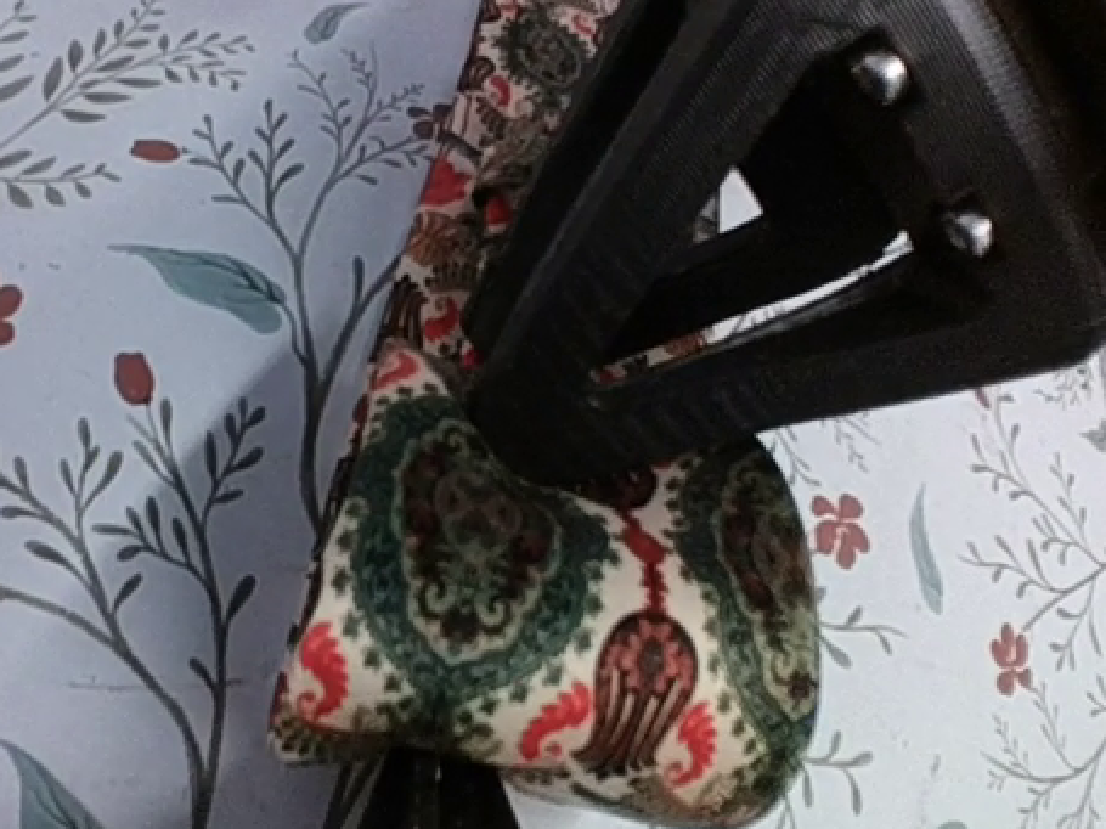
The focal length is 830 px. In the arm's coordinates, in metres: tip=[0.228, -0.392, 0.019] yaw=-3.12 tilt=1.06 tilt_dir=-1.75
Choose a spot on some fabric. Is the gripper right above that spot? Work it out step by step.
Fabric: pixel (604, 643)
Going straight down, the gripper lands at: (440, 782)
Gap right in the image: about 0.009 m
Gap up in the image: about 0.013 m
Image right, in the arm's axes = (cos(yaw), sin(yaw)) = (cos(-3.12), sin(-3.12)) = (-1.000, -0.022)
Image up, in the arm's axes = (-sin(yaw), cos(yaw)) = (0.022, -1.000)
Move = gap right * image right + gap up * image up = 0.009 * (-1.000, -0.022) + 0.013 * (0.022, -1.000) = (-0.009, -0.013) m
New position = tip + move = (0.228, -0.392) + (-0.009, -0.013) = (0.219, -0.405) m
Length of the move = sqrt((-0.009)^2 + (-0.013)^2) = 0.016 m
Lined up (within 0.02 m)? 0.016 < 0.02, so yes
